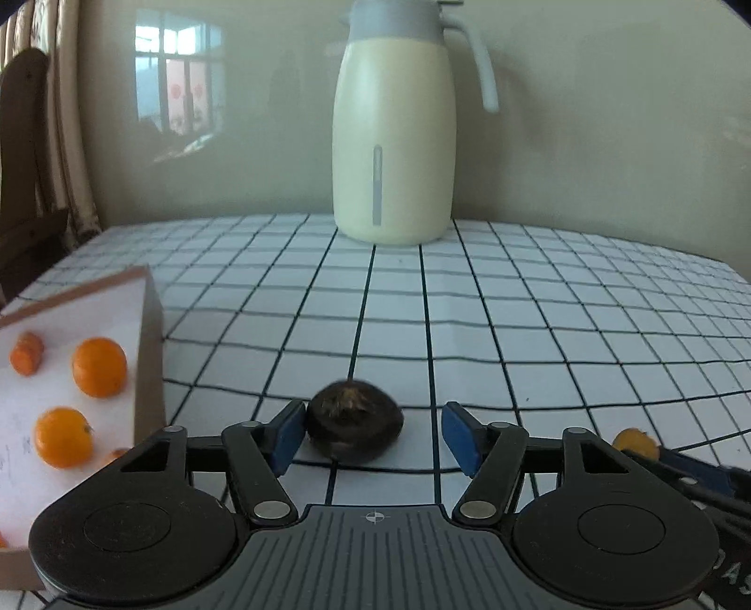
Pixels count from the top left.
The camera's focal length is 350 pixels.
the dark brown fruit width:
3.5 cm
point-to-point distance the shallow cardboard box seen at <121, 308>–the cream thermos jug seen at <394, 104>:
29.4 cm
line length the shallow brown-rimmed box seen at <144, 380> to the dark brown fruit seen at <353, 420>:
11.1 cm
